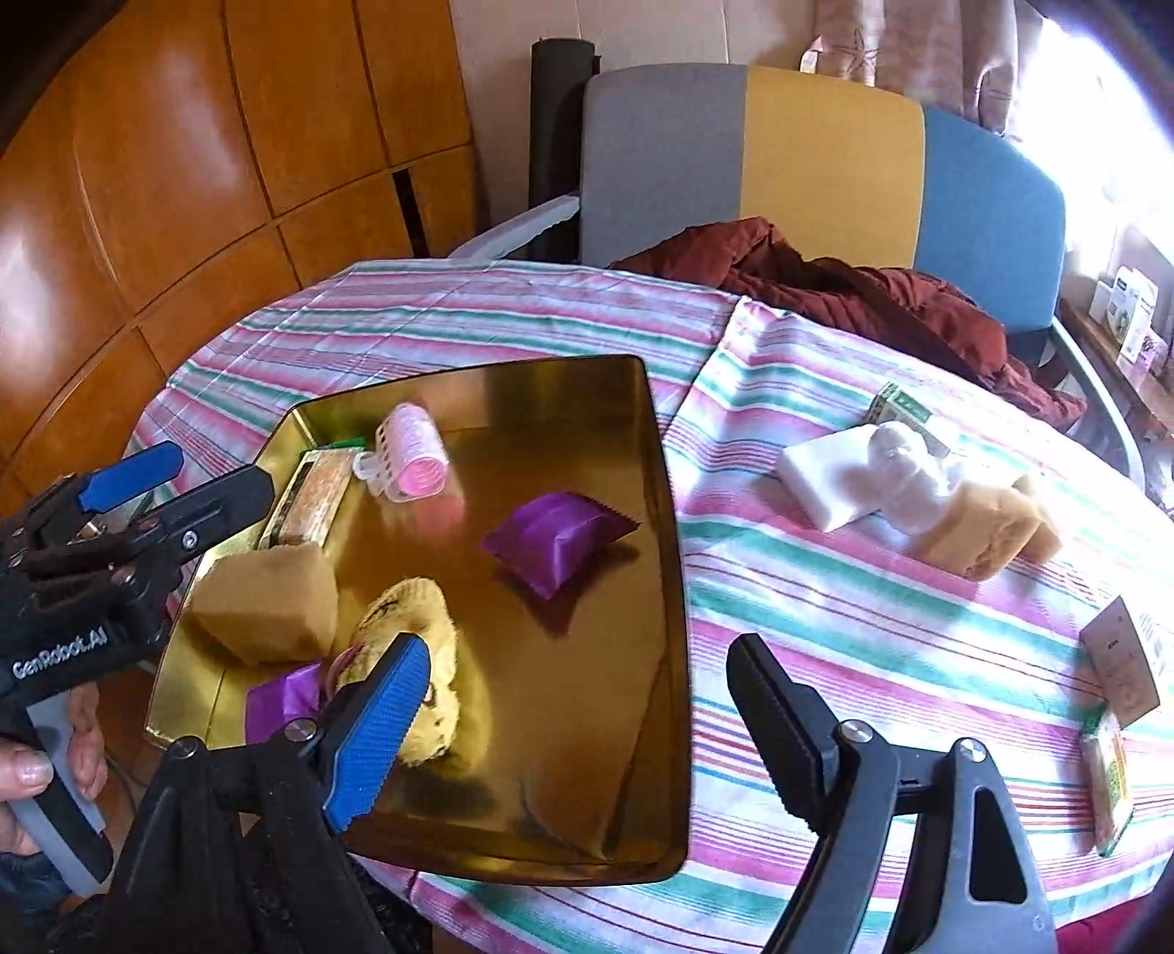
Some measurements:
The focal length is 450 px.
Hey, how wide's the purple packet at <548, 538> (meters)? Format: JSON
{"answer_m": 0.057}
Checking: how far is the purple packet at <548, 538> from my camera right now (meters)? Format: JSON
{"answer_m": 0.217}
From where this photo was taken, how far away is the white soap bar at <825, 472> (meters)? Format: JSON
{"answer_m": 0.240}
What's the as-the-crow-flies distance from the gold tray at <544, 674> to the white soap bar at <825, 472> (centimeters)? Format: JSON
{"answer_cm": 19.7}
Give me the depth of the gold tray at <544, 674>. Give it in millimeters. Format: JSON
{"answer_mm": 209}
